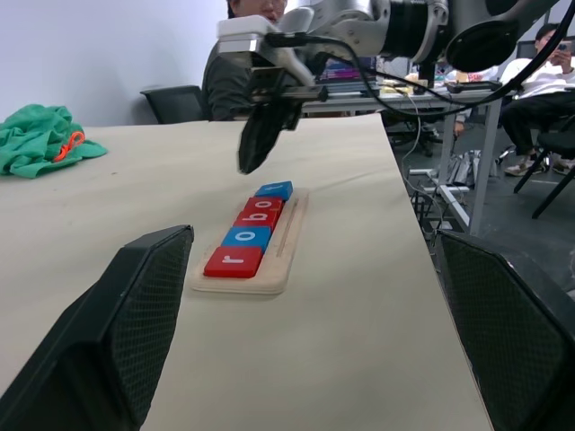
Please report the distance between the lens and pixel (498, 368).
The depth is 7.1 cm.
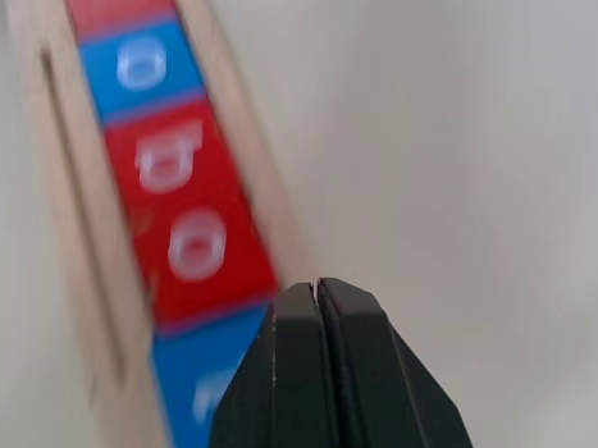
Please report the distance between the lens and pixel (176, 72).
The depth is 15.8 cm.
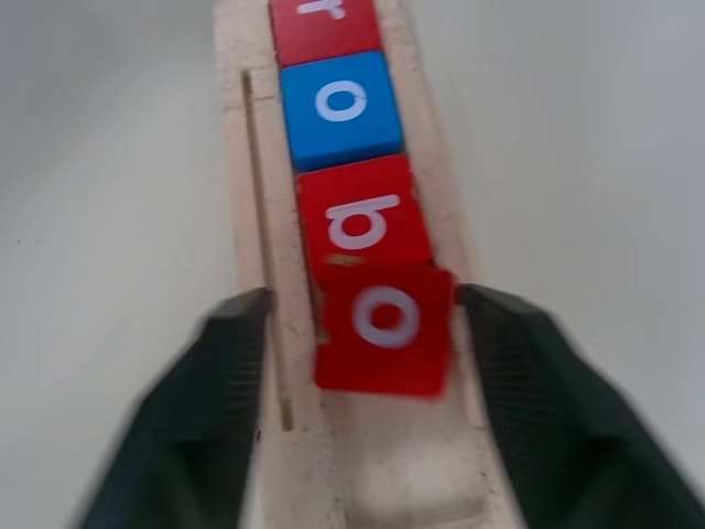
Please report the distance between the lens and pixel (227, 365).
The depth is 7.3 cm.
